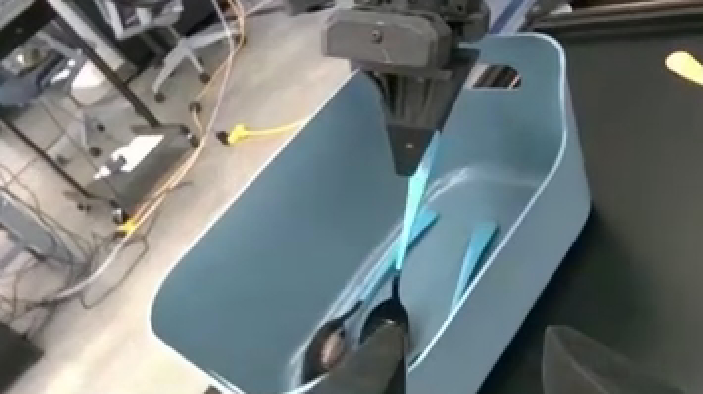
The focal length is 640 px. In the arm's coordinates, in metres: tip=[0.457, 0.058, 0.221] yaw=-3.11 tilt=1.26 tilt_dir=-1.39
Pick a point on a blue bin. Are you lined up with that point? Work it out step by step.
Blue bin: pixel (292, 252)
Where the gripper would land, going straight down: below the picture
Gap right in the picture: about -0.182 m
Gap up in the picture: about 0.281 m
Picture right, in the arm's axes = (cos(yaw), sin(yaw)) = (cos(-3.11), sin(-3.11)) = (-1.000, -0.032)
Picture up, in the arm's axes = (-sin(yaw), cos(yaw)) = (0.032, -1.000)
Move = gap right * picture right + gap up * picture up = -0.182 * (-1.000, -0.032) + 0.281 * (0.032, -1.000) = (0.191, -0.275) m
Target = tip + move = (0.457, 0.058) + (0.191, -0.275) = (0.648, -0.217) m
Length of the move = sqrt(0.191^2 + (-0.275)^2) = 0.335 m
Lined up (within 0.02 m)? 0.335 >= 0.02, so no
